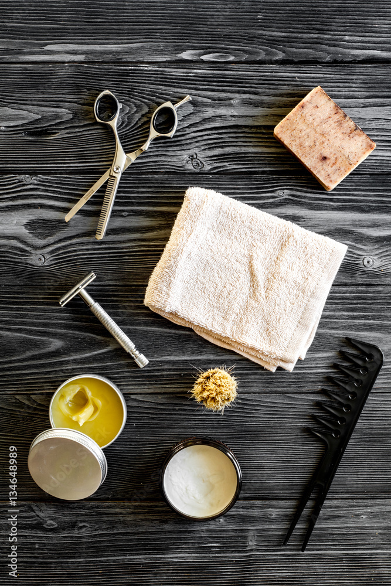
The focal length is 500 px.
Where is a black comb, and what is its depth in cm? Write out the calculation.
Pixel: (340, 422)
Endpoints: (301, 550), (366, 344)
Size in pixels = sqrt((366 - 301)**2 + (550 - 344)**2) = 216 px
True size ~ 21.5 cm
Depth = focal length * true size / size in pixels = 500 * 21.5 / 216 = 49.8 cm
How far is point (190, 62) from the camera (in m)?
0.484
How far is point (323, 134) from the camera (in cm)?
47.0
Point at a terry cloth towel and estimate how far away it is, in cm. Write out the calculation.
Pixel: (244, 279)
Endpoints: (169, 242), (320, 316)
Size in pixels = sqrt((320 - 169)**2 + (316 - 242)**2) = 168 px
True size ~ 16.1 cm
Depth = focal length * true size / size in pixels = 500 * 16.1 / 168 = 47.9 cm
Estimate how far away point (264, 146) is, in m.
0.489
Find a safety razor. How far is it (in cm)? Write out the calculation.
Pixel: (104, 318)
Endpoints: (75, 285), (145, 365)
Size in pixels = sqrt((145 - 75)**2 + (365 - 285)**2) = 106 px
True size ~ 10.1 cm
Depth = focal length * true size / size in pixels = 500 * 10.1 / 106 = 47.6 cm
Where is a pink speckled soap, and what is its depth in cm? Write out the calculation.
Pixel: (324, 138)
Endpoints: (295, 108), (352, 170)
Size in pixels = sqrt((352 - 295)**2 + (170 - 108)**2) = 84 px
True size ~ 8.0 cm
Depth = focal length * true size / size in pixels = 500 * 8.0 / 84 = 47.6 cm
